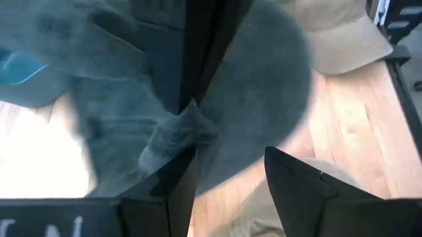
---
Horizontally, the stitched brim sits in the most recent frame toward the right.
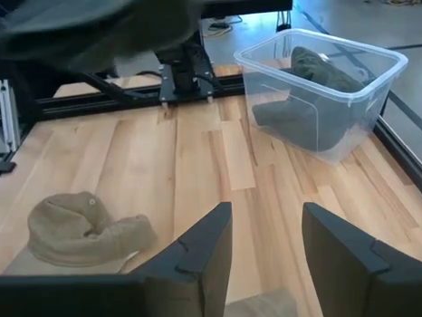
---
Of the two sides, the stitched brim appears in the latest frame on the left.
